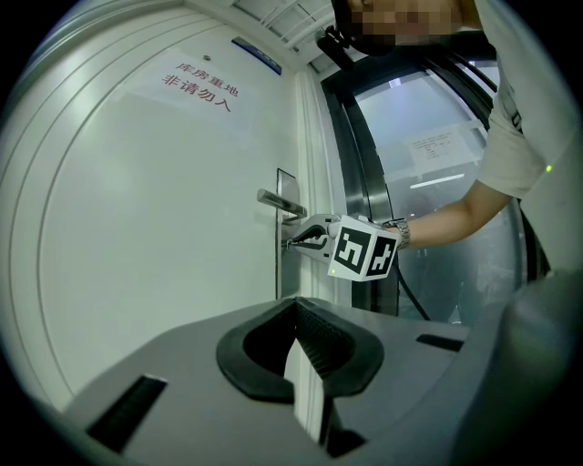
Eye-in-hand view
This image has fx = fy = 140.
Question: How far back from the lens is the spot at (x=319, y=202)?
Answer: 40.3 cm

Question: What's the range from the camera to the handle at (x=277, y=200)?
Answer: 24.3 cm

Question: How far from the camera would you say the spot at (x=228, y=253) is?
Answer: 23.0 cm

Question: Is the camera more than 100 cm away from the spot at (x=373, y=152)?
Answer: no

